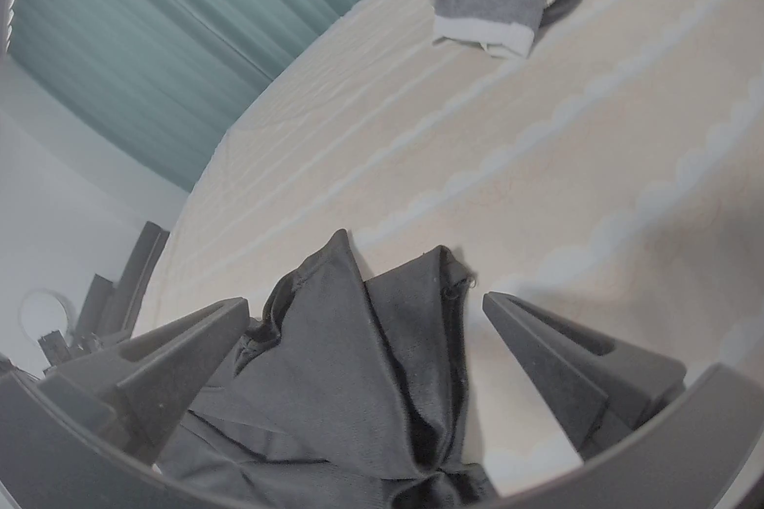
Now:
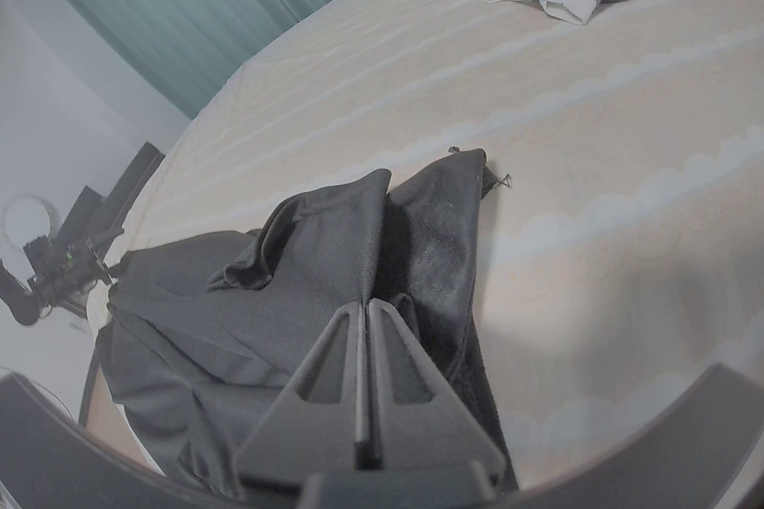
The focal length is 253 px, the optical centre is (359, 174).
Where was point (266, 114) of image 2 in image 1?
[256, 191]
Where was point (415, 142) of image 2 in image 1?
[388, 217]
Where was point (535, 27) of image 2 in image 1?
[481, 71]
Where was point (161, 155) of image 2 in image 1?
[165, 233]
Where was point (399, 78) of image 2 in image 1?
[367, 147]
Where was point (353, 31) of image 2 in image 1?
[321, 93]
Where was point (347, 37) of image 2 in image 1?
[317, 102]
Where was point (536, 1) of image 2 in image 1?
[477, 44]
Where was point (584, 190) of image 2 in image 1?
[539, 246]
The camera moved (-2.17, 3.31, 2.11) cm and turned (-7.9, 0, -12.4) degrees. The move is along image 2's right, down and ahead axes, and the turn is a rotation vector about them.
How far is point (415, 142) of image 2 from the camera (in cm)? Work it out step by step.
In image 1: (388, 217)
Lens distortion: small
Without the rotation = (388, 217) rotated by (7.9, 0, 12.4) degrees = (382, 187)
Disparity in y = 187 - 142 = 45 px
Pixels from centre = 187 - 174 = 13 px
Depth = (focal length * move down - pixels from centre * move ahead) / disparity = (253 * 3.31 - 13 * 2.11) / 45 = (837.43 - 27.43) / 45 = 810 / 45 = 18.0 cm
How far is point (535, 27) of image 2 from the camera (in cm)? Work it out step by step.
In image 1: (481, 71)
Lens distortion: too large to triangulate
Depth ≈ 17.4 cm
